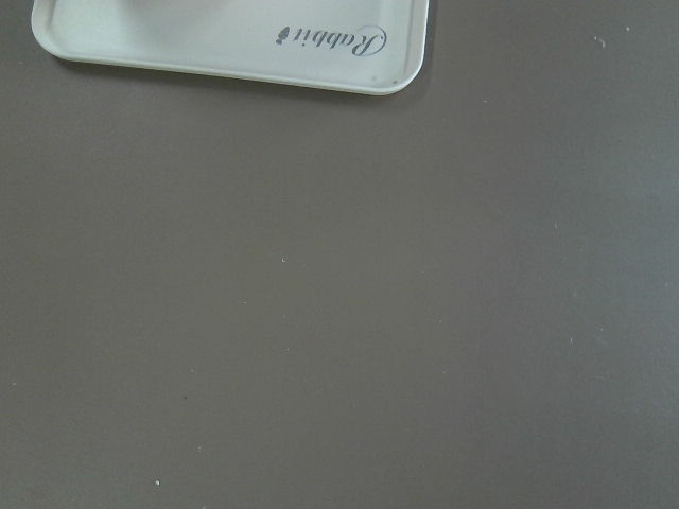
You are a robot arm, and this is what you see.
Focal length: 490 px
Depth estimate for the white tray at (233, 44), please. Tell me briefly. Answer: Looks like 391 millimeters.
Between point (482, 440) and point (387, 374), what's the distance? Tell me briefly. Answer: About 82 millimeters, straight-line.
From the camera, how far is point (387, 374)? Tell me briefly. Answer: About 362 millimeters from the camera.
